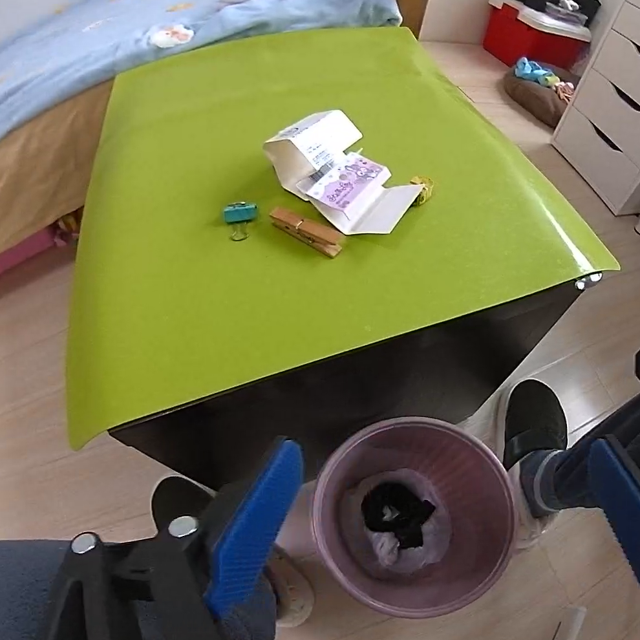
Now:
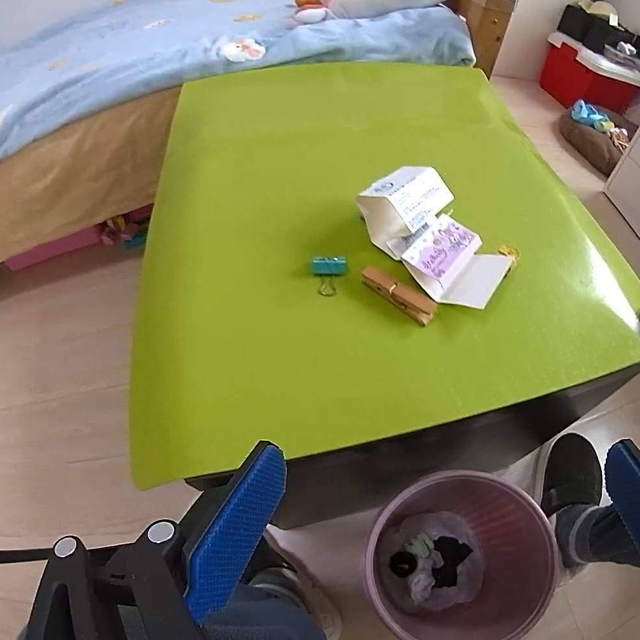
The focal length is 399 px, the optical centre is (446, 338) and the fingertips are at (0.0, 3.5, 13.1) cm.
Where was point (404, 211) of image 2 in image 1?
[307, 150]
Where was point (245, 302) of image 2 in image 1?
[163, 257]
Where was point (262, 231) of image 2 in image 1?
[181, 192]
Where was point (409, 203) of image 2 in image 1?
[313, 142]
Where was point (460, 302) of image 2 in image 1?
[368, 231]
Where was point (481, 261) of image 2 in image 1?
[392, 192]
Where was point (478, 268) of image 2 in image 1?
[388, 198]
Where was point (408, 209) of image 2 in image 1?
[312, 148]
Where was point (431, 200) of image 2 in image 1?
[337, 139]
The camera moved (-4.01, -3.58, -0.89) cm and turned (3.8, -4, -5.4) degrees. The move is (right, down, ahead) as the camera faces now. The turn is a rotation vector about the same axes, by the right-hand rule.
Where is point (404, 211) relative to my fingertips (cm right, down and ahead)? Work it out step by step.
Same point in image 1: (307, 150)
Lens distortion: too large to triangulate
Estimated depth: about 28.3 cm
Right of the camera: about -3.1 cm
Down from the camera: about -9.4 cm
Offset = (right, down, depth) - fingertips = (-3.1, -9.4, 28.3) - (0.0, 3.5, 13.1) = (-3.1, -12.9, 15.2) cm
If I closed now, would that point be between the fingertips? no
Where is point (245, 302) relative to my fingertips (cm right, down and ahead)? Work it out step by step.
Same point in image 1: (163, 257)
Lens distortion: too large to triangulate
Estimated depth: about 26.2 cm
Right of the camera: about -14.5 cm
Down from the camera: about -2.7 cm
Offset = (right, down, depth) - fingertips = (-14.5, -2.7, 26.2) - (0.0, 3.5, 13.1) = (-14.5, -6.2, 13.1) cm
If I closed now, would that point be between the fingertips? no
